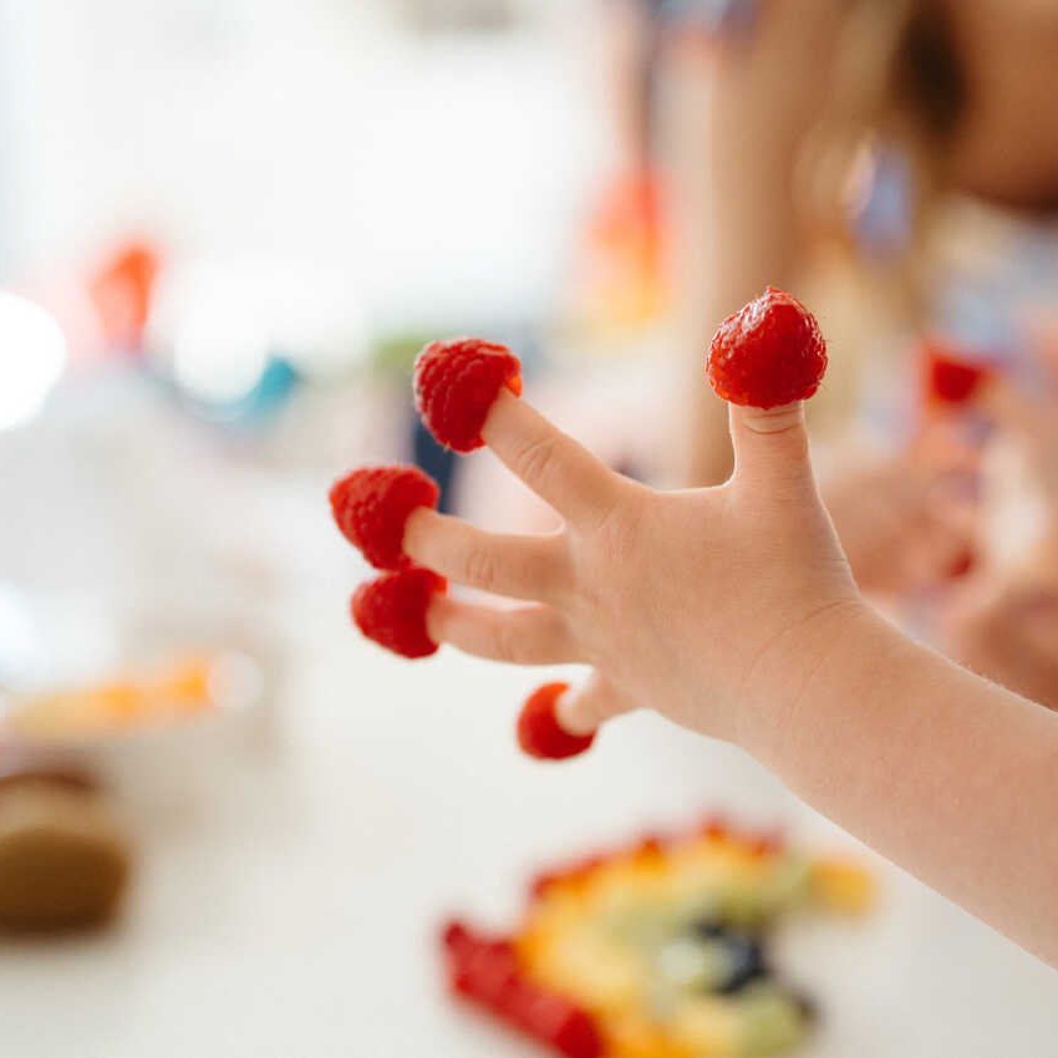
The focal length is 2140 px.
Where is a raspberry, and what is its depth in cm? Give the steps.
Position in the image: (768, 352)
Opposite edges: (717, 392), (812, 316)
Span in the image = √((812 - 717)² + (392 - 316)²) = 122 px
Physical span ≈ 2.2 cm
Depth = focal length · physical span / span in the image = 2140 · 2.2 / 122 = 38.6 cm
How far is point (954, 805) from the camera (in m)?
0.389
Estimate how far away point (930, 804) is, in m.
0.390
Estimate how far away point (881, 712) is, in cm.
39.4
